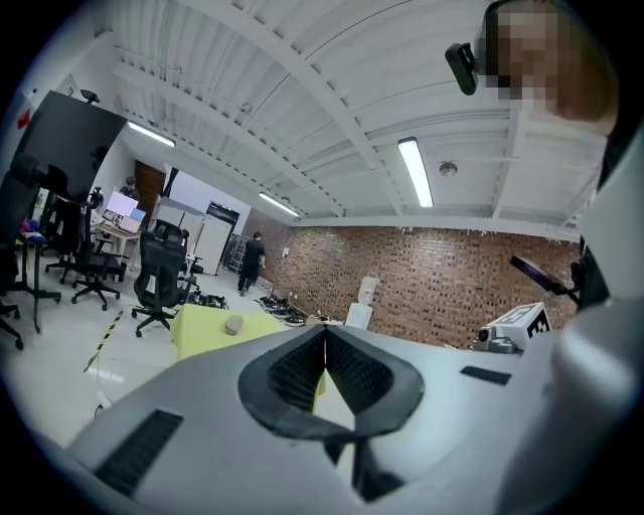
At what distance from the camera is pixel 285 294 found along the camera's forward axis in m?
4.36

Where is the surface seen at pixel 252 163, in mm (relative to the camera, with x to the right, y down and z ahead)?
(-1504, -1960, 2850)

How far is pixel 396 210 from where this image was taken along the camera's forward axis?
2676mm

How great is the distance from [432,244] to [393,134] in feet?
6.04

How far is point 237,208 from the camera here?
6.96m

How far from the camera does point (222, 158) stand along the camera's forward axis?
282.0cm

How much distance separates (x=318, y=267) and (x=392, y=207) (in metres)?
2.24

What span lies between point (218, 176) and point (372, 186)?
3745mm

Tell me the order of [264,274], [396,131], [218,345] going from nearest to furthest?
[218,345] < [396,131] < [264,274]

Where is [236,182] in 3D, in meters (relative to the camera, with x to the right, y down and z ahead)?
(-2.285, -1.928, 3.591)

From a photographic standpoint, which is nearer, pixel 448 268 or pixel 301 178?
pixel 448 268

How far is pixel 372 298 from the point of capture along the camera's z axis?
8.876 ft

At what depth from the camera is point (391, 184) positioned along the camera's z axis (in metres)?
2.28

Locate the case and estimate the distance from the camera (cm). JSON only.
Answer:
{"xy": [232, 325], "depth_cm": 63.7}

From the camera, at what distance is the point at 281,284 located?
4648 millimetres

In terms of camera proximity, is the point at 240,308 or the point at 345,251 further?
the point at 345,251

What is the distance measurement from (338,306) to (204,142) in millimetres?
4553

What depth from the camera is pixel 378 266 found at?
282.0 centimetres
